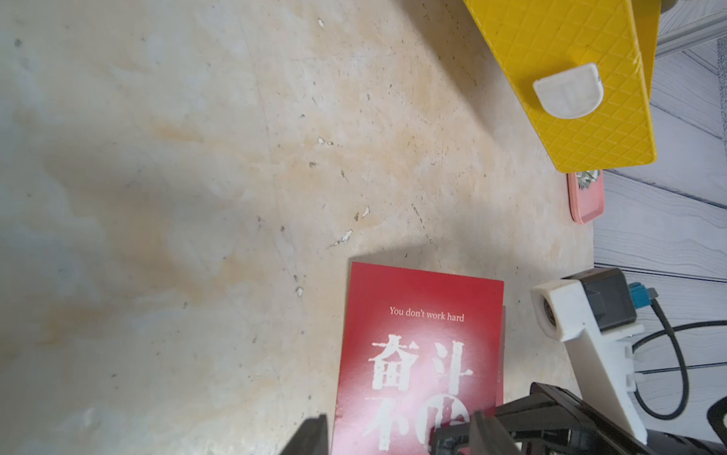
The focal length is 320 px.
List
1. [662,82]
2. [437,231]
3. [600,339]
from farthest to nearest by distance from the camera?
[662,82] > [437,231] > [600,339]

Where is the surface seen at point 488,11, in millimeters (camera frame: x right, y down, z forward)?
(68, -108, 172)

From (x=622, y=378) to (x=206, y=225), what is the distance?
0.22 metres

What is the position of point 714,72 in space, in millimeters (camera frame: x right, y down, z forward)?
(671, -279, 574)

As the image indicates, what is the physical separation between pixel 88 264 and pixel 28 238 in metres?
0.02

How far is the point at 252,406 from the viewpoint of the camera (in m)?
0.15

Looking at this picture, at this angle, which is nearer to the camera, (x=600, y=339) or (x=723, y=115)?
(x=600, y=339)

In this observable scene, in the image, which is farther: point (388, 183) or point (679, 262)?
point (679, 262)

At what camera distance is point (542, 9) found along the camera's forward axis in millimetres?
162

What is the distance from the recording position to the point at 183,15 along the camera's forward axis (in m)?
0.14

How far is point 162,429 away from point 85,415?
2.5cm

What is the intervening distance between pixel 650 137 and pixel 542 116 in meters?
0.07

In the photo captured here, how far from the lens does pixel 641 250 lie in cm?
60.0

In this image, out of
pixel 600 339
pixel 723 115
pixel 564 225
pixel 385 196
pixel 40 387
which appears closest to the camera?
pixel 40 387

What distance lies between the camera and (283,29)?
17.1 cm

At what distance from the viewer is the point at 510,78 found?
0.665 feet

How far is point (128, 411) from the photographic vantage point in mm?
118

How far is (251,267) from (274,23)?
11.3cm

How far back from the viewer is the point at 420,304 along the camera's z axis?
192mm

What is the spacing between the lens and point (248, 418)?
0.475 feet

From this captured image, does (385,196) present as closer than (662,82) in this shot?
Yes

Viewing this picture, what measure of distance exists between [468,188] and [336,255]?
16.2 cm

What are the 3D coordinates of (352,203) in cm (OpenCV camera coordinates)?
(-0.5, -1.3, 19.5)
